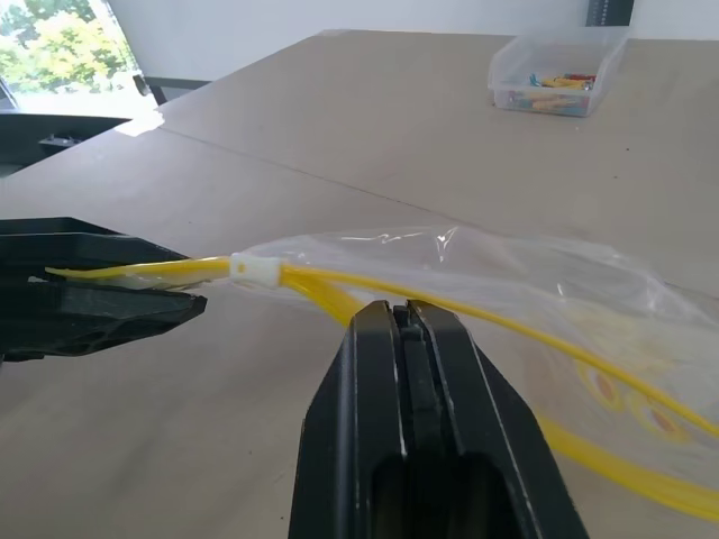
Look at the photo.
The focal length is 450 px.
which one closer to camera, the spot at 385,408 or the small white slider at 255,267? Should be the spot at 385,408.
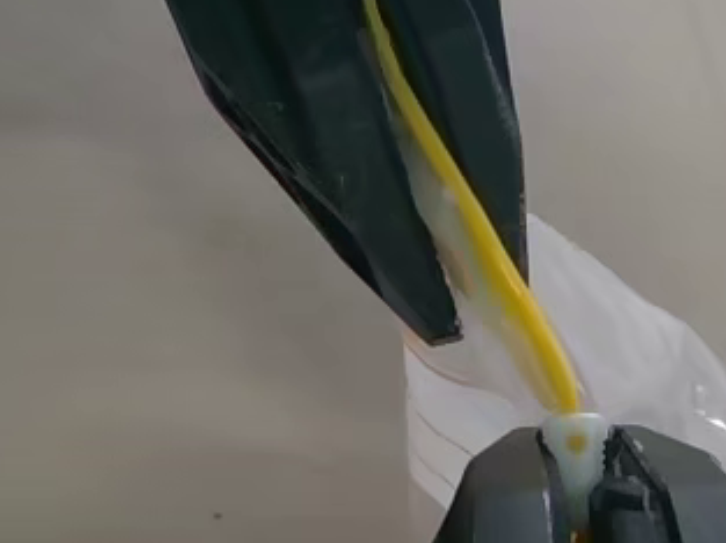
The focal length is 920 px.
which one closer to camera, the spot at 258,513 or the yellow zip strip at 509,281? Should be the yellow zip strip at 509,281.
